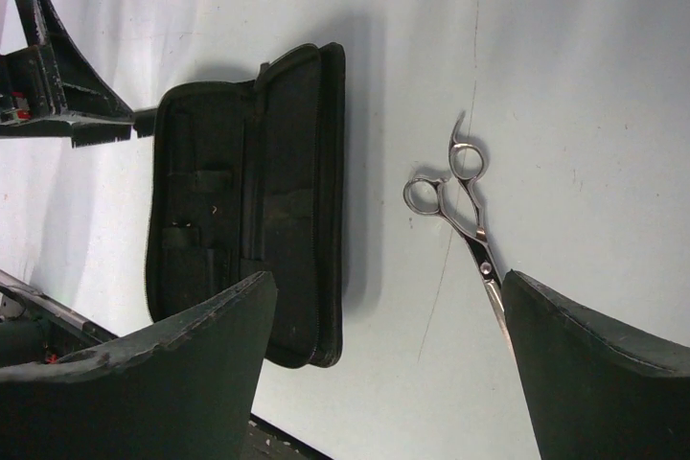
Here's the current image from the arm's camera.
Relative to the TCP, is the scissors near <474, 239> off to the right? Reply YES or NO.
YES
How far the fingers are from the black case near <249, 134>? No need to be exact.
approx. 24 cm
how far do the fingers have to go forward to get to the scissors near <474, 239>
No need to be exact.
approx. 8 cm
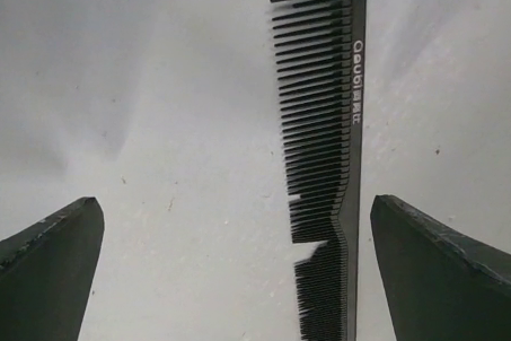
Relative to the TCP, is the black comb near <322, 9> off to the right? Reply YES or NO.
YES
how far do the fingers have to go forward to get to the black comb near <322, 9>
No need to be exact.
approx. 4 cm
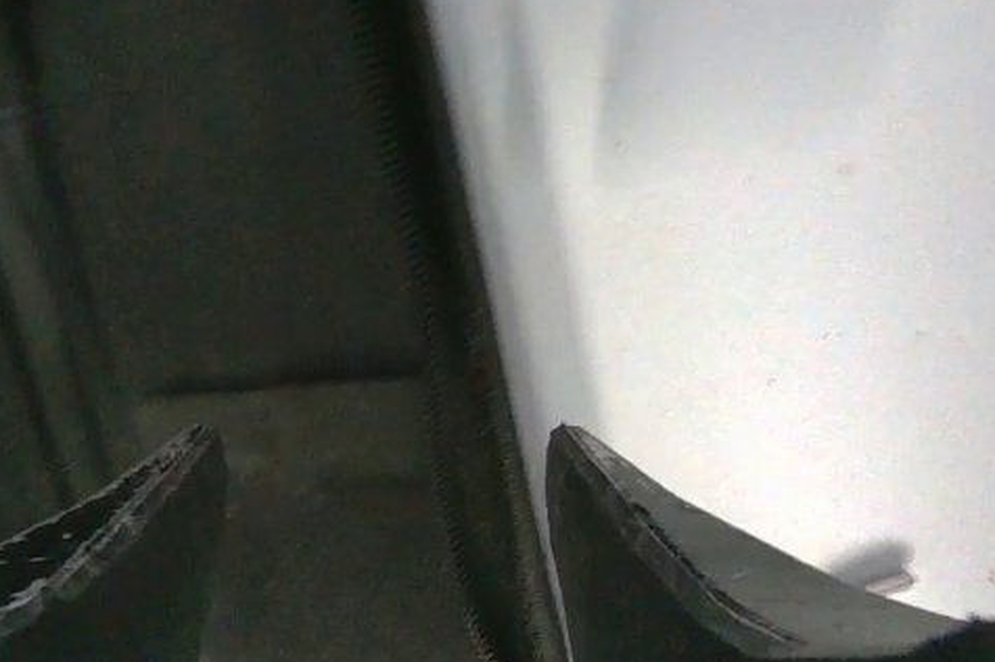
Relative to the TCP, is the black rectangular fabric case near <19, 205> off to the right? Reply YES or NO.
NO
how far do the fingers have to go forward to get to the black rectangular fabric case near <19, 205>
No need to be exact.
approx. 7 cm
